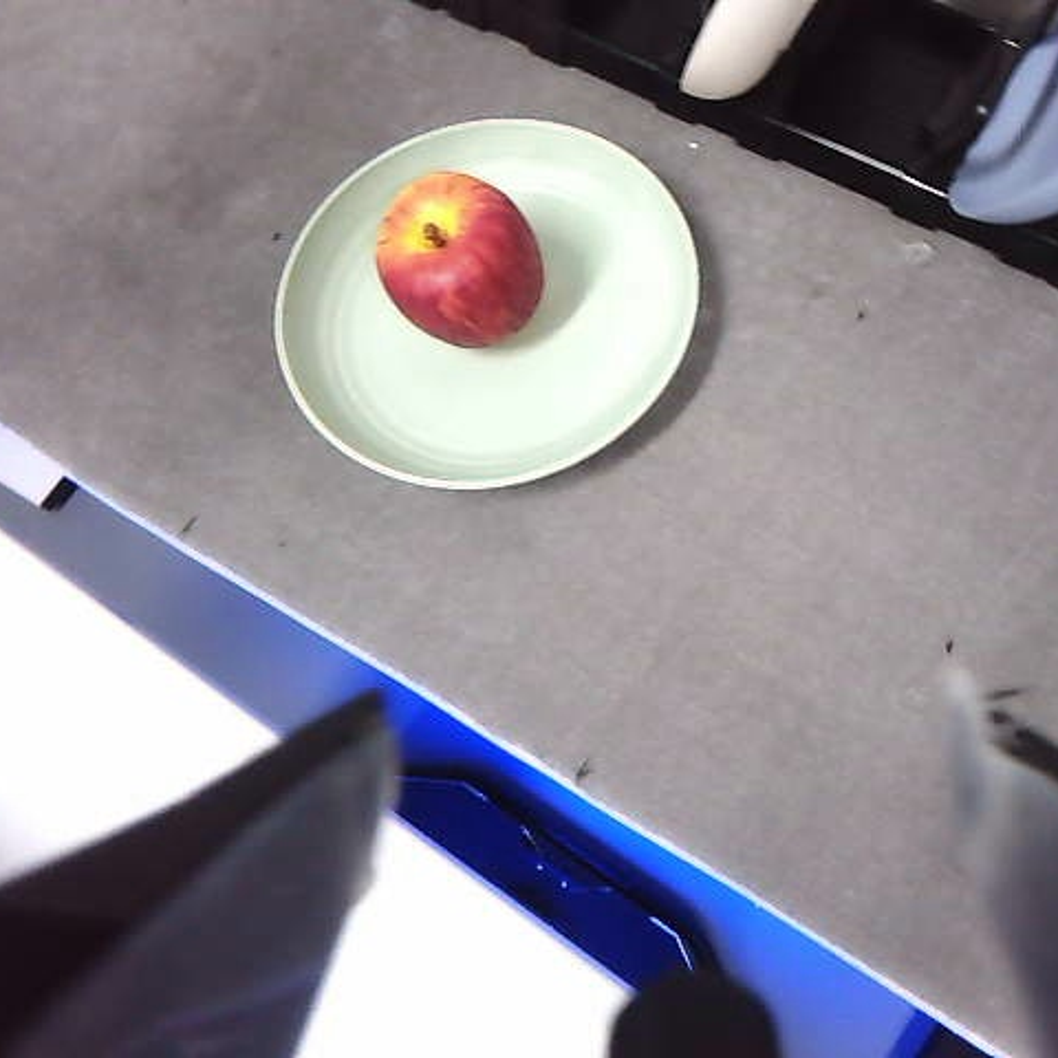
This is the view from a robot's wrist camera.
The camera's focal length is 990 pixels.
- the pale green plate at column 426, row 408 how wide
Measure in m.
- 0.20 m.
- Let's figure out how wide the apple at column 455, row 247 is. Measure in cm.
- 7 cm.
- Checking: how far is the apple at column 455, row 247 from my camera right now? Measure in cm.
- 42 cm.
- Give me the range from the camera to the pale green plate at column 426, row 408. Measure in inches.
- 19 in.
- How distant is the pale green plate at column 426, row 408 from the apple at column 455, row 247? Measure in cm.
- 8 cm.
